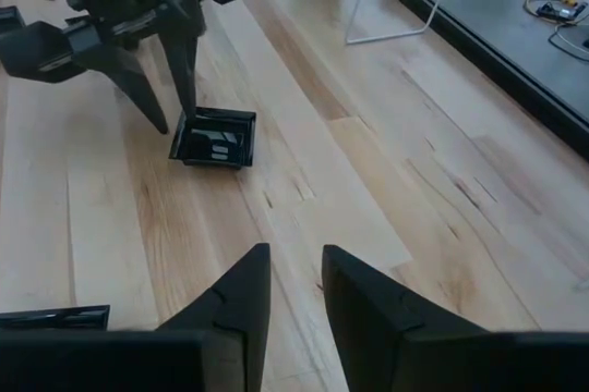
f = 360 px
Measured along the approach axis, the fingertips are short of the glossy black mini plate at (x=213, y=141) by 0.194 m.
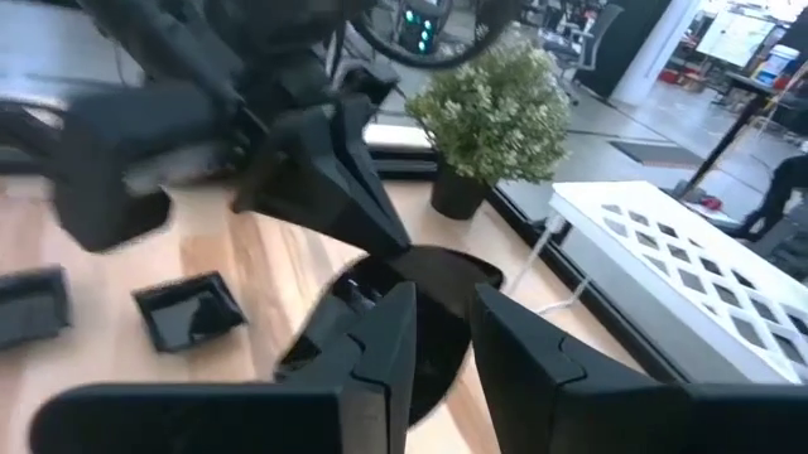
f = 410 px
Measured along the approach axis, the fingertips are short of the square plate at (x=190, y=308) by 0.179 m.
